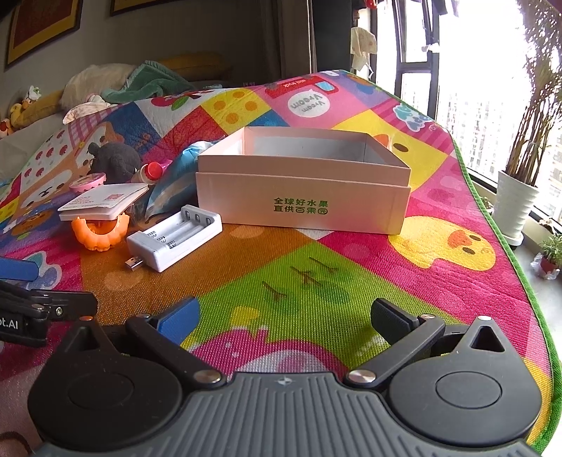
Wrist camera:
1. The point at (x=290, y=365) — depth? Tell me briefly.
125 millimetres.
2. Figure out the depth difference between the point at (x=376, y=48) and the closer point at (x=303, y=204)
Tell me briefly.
Close to 932 millimetres.
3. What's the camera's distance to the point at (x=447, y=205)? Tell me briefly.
313 millimetres from the camera.
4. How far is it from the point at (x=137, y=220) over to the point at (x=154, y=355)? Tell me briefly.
About 231 millimetres, straight-line.
